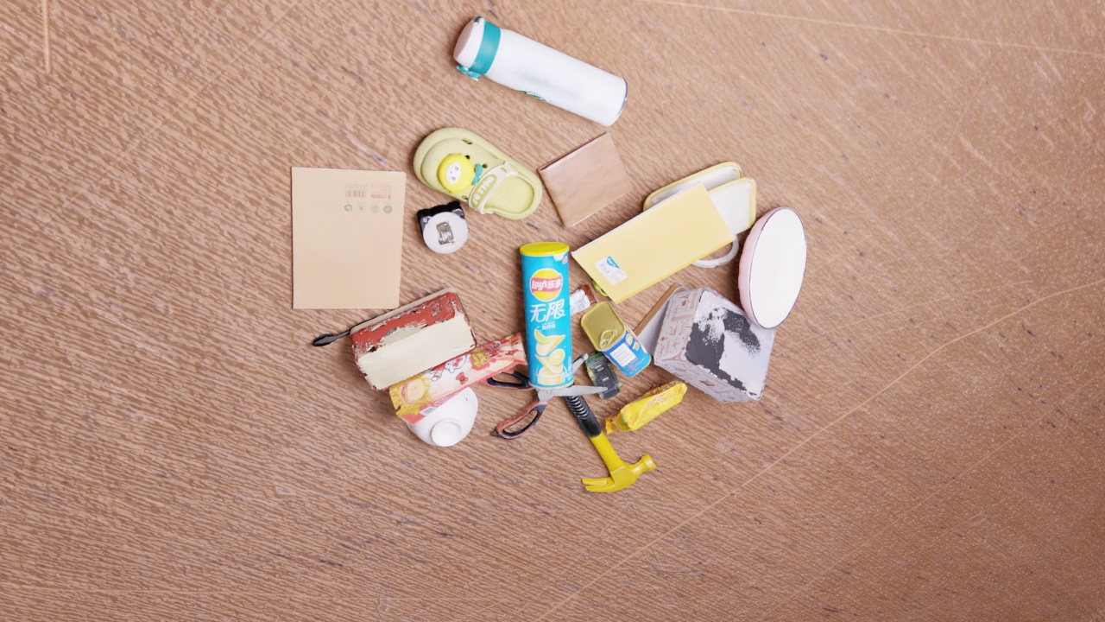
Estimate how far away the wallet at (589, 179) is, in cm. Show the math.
Edge pixels: (551, 200), (622, 161)
True size ~ 11.5 cm
Size in the image = sqrt((622 - 551)**2 + (200 - 161)**2) = 81 px
Focal length ~ 790 px
Distance = focal length * true size / size in the image = 790 * 11.5 / 81 = 112.2 cm
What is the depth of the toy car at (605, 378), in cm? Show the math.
Edge pixels: (592, 353), (613, 397)
True size ~ 8.0 cm
Size in the image = sqrt((613 - 592)**2 + (397 - 353)**2) = 49 px
Distance = focal length * true size / size in the image = 790 * 8.0 / 49 = 129.0 cm
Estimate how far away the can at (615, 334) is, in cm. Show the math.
Edge pixels: (588, 308), (639, 372)
True size ~ 12.8 cm
Size in the image = sqrt((639 - 588)**2 + (372 - 308)**2) = 82 px
Distance = focal length * true size / size in the image = 790 * 12.8 / 82 = 123.3 cm
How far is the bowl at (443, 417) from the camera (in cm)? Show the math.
Edge pixels: (411, 431), (474, 392)
True size ~ 11.7 cm
Size in the image = sqrt((474 - 411)**2 + (431 - 392)**2) = 74 px
Distance = focal length * true size / size in the image = 790 * 11.7 / 74 = 124.9 cm
